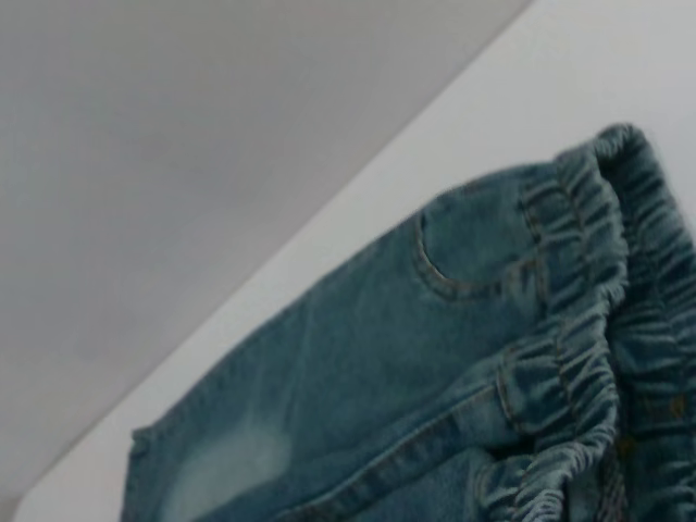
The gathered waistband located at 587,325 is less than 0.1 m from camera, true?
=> nope
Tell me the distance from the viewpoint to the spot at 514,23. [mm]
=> about 417 mm
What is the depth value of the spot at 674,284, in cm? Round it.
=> about 24 cm
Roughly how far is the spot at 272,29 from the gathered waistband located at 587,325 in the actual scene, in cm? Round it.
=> about 26 cm
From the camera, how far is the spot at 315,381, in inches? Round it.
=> about 16 in
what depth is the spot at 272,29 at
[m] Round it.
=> about 0.40 m
